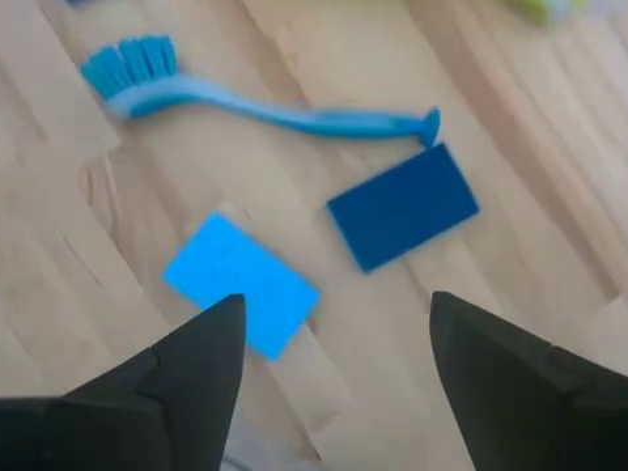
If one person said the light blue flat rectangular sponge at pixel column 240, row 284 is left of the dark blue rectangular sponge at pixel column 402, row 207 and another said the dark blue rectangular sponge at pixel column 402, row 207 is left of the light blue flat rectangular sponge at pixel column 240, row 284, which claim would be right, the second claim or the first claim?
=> the first claim
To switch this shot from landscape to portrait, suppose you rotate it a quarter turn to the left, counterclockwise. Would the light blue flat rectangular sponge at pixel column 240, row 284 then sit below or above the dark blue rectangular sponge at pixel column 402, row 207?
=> below
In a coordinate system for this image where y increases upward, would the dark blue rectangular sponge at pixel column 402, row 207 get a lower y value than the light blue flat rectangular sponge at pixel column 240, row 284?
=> no
